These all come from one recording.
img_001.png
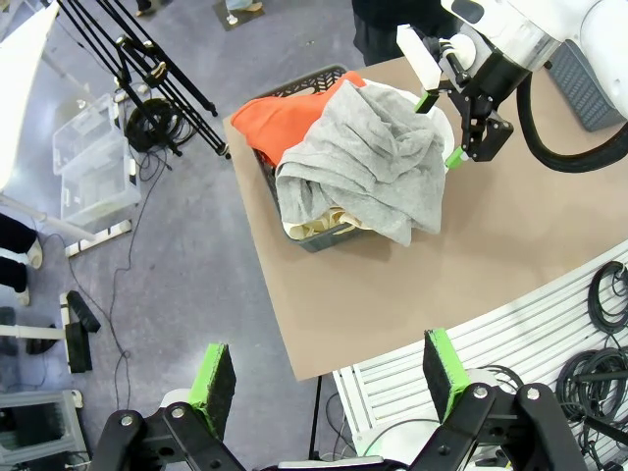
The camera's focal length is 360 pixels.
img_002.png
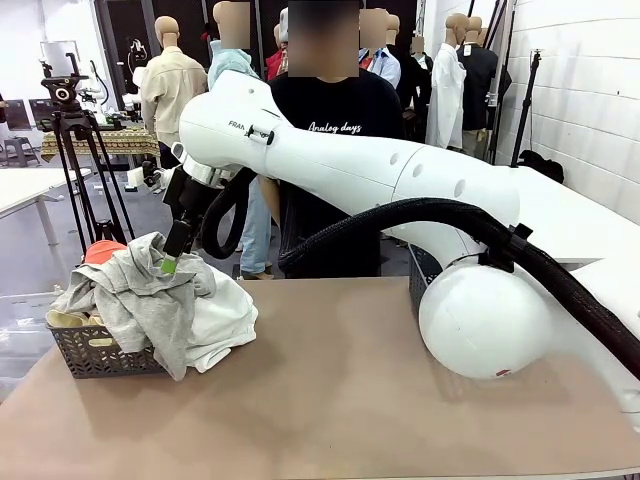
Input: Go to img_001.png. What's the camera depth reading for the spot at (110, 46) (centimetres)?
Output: 220.9 cm or so.
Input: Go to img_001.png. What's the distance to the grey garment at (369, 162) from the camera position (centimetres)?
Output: The camera is 47.5 cm from the grey garment at (369, 162).
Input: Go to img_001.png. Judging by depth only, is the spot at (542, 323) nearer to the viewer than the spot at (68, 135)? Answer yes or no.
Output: Yes.
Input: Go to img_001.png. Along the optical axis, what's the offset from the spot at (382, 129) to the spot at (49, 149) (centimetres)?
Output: Estimated 161.9 cm.
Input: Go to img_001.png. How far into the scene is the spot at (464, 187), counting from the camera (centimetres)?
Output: The depth is 66.1 cm.
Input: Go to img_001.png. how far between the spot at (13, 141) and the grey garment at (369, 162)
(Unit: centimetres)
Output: The distance is about 129.5 cm.
